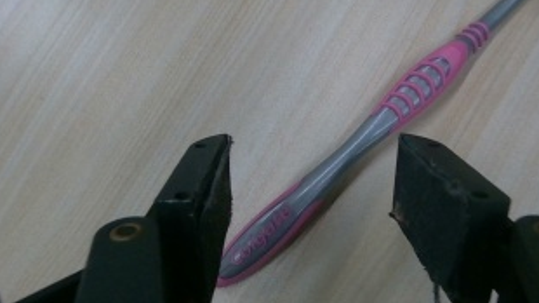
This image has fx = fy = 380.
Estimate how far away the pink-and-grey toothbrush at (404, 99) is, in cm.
13.4
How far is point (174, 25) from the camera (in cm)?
16.6
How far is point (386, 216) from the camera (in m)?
0.131
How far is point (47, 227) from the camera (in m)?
0.157
